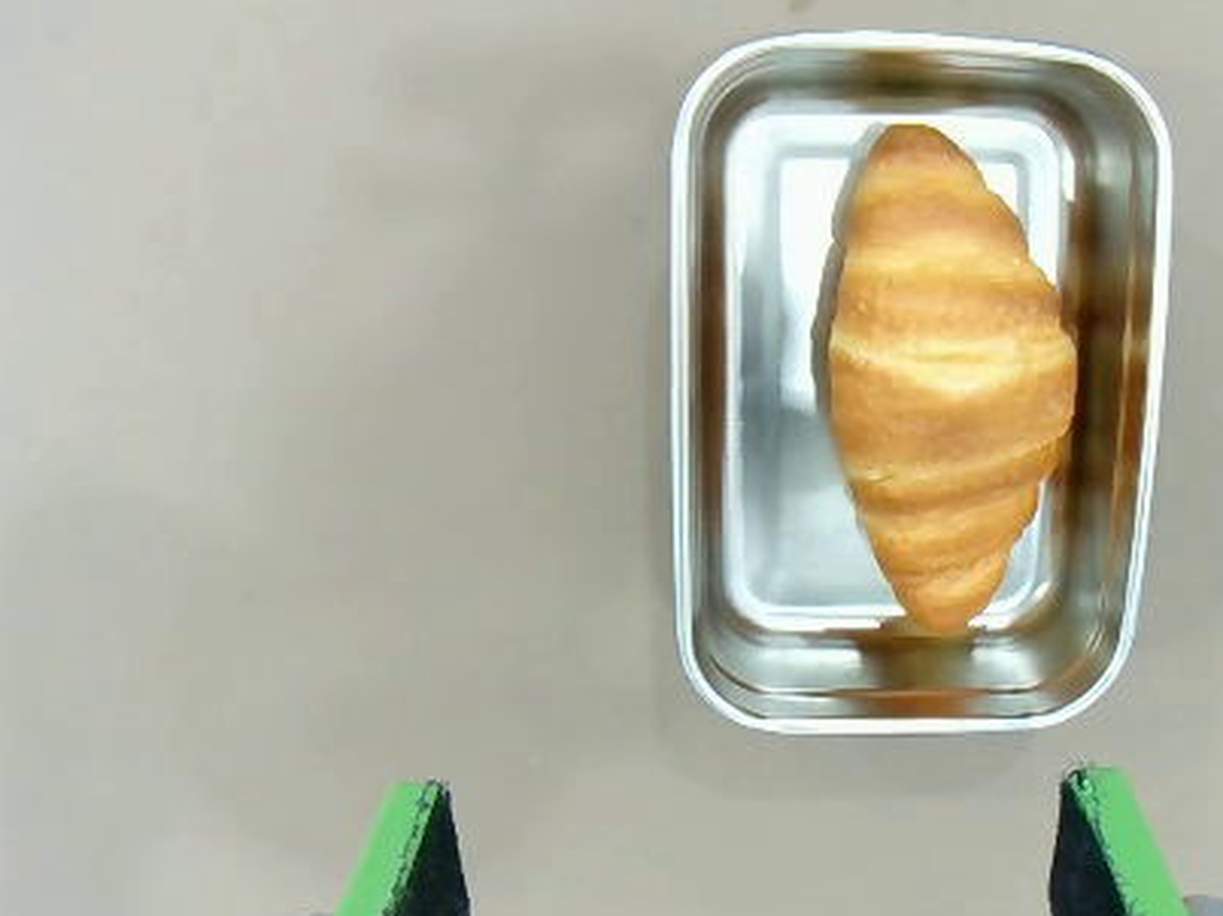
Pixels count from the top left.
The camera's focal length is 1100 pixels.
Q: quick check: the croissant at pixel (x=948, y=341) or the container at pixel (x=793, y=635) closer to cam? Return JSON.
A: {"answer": "croissant"}
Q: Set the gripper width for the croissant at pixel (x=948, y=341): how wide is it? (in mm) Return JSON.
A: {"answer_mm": 67}
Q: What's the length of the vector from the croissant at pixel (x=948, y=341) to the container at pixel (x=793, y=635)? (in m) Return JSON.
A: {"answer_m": 0.116}
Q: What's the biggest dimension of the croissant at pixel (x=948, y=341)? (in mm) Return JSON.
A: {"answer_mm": 140}
